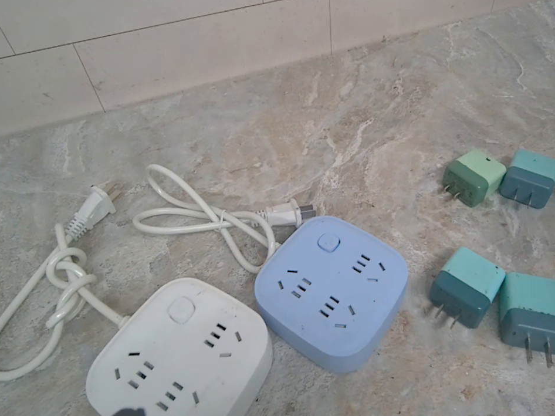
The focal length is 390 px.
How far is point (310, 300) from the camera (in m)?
0.280
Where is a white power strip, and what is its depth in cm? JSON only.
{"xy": [182, 365], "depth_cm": 25.2}
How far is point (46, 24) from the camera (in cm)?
44.5
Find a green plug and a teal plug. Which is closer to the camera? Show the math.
Green plug: at (472, 176), depth ≈ 36.6 cm
Teal plug: at (468, 281), depth ≈ 29.0 cm
Comparison: 29.0 < 36.6
Closer to the camera: teal plug
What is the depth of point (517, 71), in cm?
53.7
